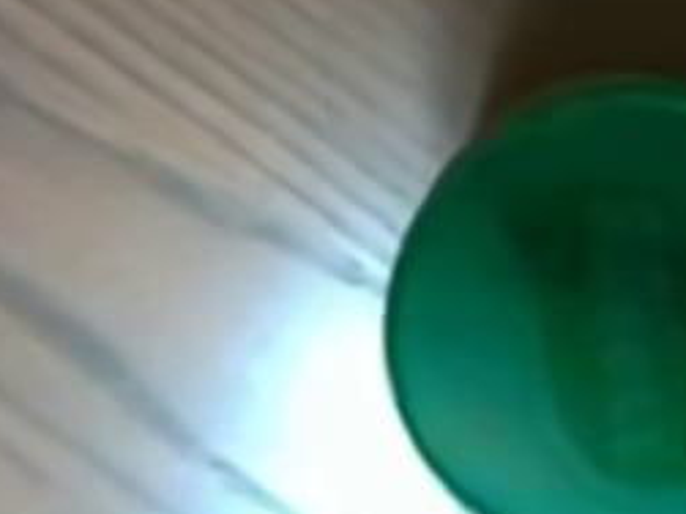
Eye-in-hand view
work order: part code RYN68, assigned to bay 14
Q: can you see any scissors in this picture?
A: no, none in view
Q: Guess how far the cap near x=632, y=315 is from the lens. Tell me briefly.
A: Roughly 108 millimetres.
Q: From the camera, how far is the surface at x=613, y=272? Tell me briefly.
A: The depth is 107 millimetres.
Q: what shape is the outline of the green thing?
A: round, like a circle
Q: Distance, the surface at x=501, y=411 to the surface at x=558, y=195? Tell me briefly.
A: 29 millimetres or so.
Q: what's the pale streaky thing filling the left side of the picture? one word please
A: surface
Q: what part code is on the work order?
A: the part code is RYN68.
